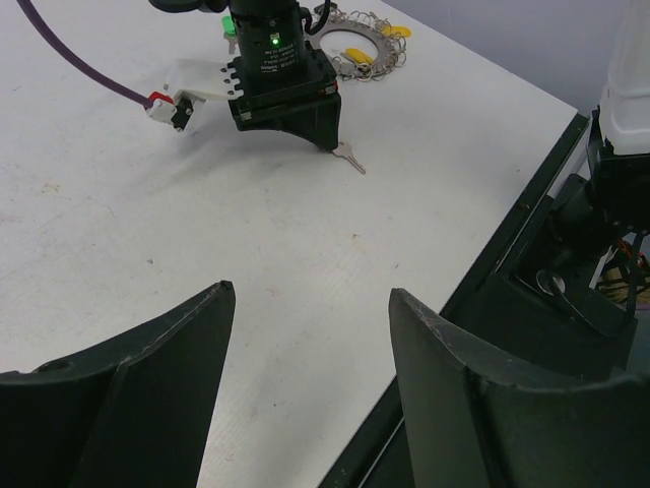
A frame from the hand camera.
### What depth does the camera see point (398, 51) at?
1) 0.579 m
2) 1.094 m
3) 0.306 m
1

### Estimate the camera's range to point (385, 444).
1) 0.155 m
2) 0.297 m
2

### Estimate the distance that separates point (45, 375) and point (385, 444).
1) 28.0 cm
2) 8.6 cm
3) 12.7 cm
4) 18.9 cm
1

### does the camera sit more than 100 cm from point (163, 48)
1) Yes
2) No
2

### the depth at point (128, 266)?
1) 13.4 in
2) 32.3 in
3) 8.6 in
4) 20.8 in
1

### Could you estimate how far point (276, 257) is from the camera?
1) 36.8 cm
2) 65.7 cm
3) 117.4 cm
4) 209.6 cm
1

